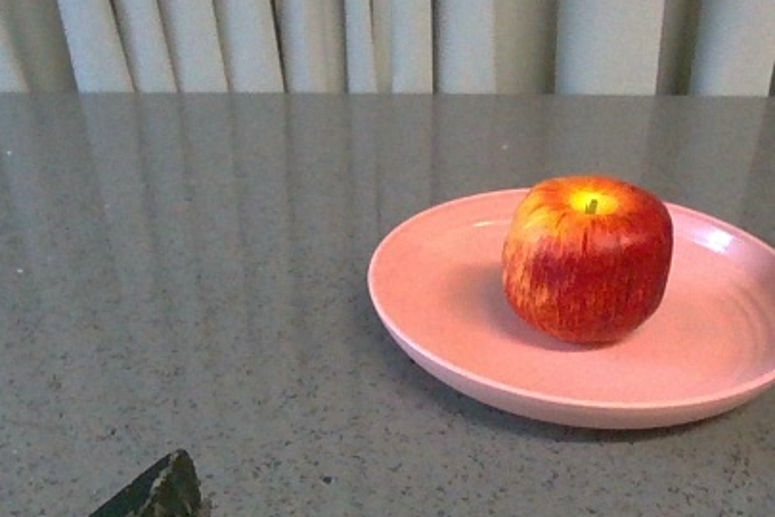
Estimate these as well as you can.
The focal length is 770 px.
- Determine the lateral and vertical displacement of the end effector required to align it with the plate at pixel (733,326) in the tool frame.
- 12.5 centimetres right, 11.2 centimetres down.
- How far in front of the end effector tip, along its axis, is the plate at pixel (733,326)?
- 21.4 centimetres.
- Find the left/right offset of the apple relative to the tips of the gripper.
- 4.9 centimetres right.
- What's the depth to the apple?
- 29.5 centimetres.
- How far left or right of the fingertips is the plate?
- 12.5 centimetres right.
